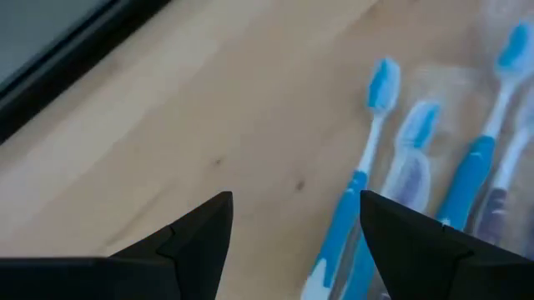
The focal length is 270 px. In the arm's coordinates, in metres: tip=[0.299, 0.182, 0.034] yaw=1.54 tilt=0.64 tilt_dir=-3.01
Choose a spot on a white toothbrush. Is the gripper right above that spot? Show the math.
White toothbrush: at (488, 228)
Where the gripper would land: (297, 208)
Offset right in the picture ≈ 0.090 m
Offset up in the picture ≈ -0.012 m
Picture right, in the arm's axes = (cos(yaw), sin(yaw)) = (cos(1.54), sin(1.54)) = (0.031, 1.000)
Picture up, in the arm's axes = (-sin(yaw), cos(yaw)) = (-1.000, 0.031)
Move = offset right × picture right + offset up × picture up = 0.090 × (0.031, 1.000) + (-0.012) × (-1.000, 0.031) = (0.015, 0.090) m
New position = tip + move = (0.299, 0.182) + (0.015, 0.090) = (0.314, 0.272) m
Distance to move = √(0.015² + 0.090²) = 0.091 m
Lined up (within 0.02 m)? 0.091 ≥ 0.02, so no
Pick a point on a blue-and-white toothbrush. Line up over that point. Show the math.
Blue-and-white toothbrush: at (406, 184)
Where the gripper would land: (297, 208)
Offset right in the picture ≈ 0.056 m
Offset up in the picture ≈ 0.010 m
Picture right, in the arm's axes = (cos(yaw), sin(yaw)) = (cos(1.54), sin(1.54)) = (0.031, 1.000)
Picture up, in the arm's axes = (-sin(yaw), cos(yaw)) = (-1.000, 0.031)
Move = offset right × picture right + offset up × picture up = 0.056 × (0.031, 1.000) + 0.010 × (-1.000, 0.031) = (-0.008, 0.056) m
New position = tip + move = (0.299, 0.182) + (-0.008, 0.056) = (0.291, 0.238) m
Distance to move = √((-0.008)² + 0.056²) = 0.057 m
Lined up before the move (within 0.02 m)? 0.057 ≥ 0.02, so no
